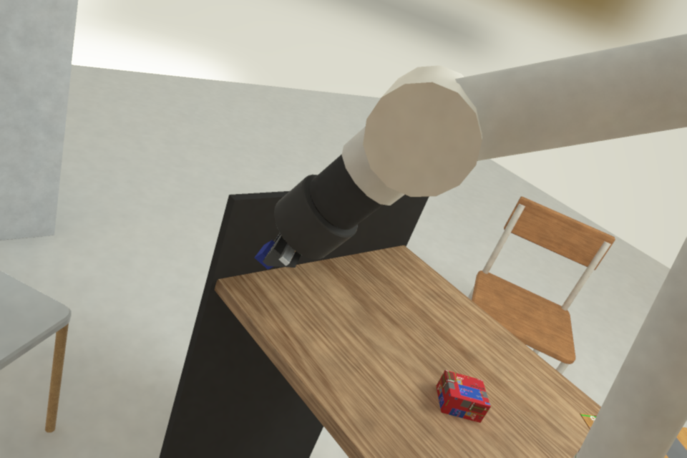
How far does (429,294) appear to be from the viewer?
50.11 inches

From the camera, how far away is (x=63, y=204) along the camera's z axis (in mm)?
2646

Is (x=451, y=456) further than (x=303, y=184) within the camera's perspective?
Yes

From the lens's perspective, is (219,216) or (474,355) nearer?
(474,355)

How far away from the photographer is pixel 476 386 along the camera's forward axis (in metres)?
0.97

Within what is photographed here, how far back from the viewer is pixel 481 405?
0.93 m

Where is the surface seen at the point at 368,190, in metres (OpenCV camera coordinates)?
(0.022, -0.034, 0.479)

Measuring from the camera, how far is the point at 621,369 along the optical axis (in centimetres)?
56.0

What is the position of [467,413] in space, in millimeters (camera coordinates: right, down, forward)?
(216, 321, 942)

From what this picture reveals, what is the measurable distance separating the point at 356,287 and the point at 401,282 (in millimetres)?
135

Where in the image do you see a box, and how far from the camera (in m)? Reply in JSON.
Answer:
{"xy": [462, 396], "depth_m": 0.931}

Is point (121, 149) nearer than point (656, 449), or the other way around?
point (656, 449)

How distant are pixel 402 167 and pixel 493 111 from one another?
83 millimetres

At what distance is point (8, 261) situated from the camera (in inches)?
86.15

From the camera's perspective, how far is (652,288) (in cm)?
430.9

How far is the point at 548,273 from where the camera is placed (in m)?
3.88

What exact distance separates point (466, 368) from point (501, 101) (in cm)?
76.1

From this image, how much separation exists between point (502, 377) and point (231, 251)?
59.4 cm
